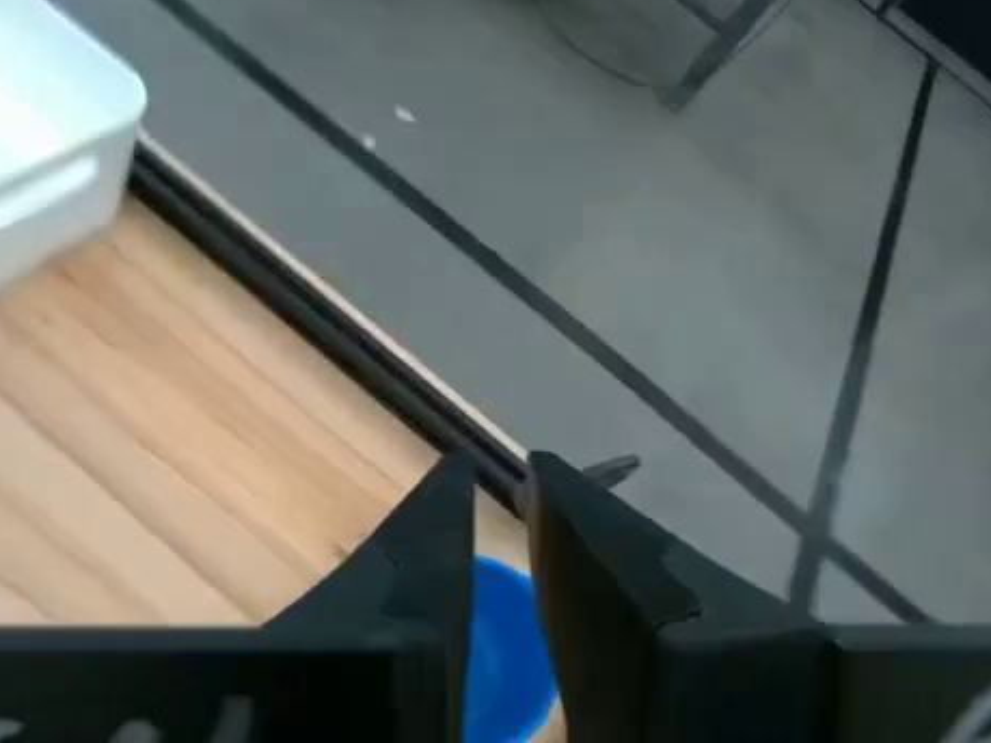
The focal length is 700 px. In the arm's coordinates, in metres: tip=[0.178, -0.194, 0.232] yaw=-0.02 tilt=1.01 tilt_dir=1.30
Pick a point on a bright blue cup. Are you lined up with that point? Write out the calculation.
Bright blue cup: at (510, 681)
Spot straight below the gripper: (250, 706)
Offset right in the image: about 0.109 m
Offset up in the image: about 0.012 m
Image right, in the arm's axes = (cos(yaw), sin(yaw)) = (cos(-0.02), sin(-0.02)) = (1.000, -0.020)
Image up, in the arm's axes = (-sin(yaw), cos(yaw)) = (0.020, 1.000)
Move = offset right * image right + offset up * image up = 0.109 * (1.000, -0.020) + 0.012 * (0.020, 1.000) = (0.109, 0.010) m
Goal = tip + move = (0.178, -0.194) + (0.109, 0.010) = (0.287, -0.184) m
Distance to move = sqrt(0.109^2 + 0.010^2) = 0.109 m
Lined up (within 0.02 m)? 0.109 >= 0.02, so no
